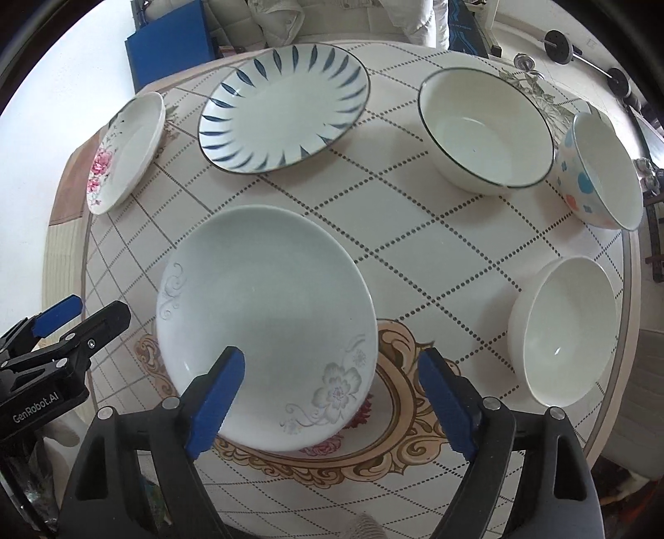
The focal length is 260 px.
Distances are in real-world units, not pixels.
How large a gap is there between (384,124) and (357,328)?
18.4 cm

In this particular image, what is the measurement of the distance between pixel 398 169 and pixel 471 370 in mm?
183

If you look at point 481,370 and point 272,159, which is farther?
point 272,159

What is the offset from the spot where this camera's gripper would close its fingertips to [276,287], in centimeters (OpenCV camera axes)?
(-4.2, -3.2, 6.4)

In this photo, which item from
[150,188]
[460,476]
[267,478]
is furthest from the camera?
[150,188]

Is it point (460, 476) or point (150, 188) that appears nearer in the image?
point (460, 476)

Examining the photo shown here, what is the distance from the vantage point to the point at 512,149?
177 mm

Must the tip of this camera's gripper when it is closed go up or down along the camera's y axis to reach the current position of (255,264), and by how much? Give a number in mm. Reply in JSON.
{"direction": "up", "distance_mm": 50}

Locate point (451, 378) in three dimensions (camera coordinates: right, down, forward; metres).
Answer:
(0.045, 0.036, 0.083)

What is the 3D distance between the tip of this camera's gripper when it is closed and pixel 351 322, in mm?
43

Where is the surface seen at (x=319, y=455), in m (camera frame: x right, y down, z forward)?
(-0.010, 0.169, 0.208)

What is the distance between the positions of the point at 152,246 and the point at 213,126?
0.517 feet

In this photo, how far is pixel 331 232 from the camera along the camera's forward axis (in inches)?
8.28

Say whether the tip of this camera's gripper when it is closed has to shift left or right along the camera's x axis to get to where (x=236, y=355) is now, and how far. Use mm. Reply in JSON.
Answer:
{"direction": "left", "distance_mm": 41}

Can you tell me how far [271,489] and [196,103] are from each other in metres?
0.498

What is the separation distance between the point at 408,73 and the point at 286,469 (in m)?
0.441

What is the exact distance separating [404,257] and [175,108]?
0.376m

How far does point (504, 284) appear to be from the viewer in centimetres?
18.0

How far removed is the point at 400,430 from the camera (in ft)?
0.638

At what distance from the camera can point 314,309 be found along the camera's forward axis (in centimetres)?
18.3

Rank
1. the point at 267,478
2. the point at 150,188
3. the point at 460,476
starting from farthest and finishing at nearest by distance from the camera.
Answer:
1. the point at 150,188
2. the point at 267,478
3. the point at 460,476

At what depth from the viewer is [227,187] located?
233 mm

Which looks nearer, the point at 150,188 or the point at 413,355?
the point at 413,355

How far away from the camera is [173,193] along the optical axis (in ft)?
0.818

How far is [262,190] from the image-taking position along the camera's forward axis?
8.84 inches

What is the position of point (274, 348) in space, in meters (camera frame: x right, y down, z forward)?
(-0.044, 0.053, 0.196)

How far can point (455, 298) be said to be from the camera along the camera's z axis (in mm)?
189
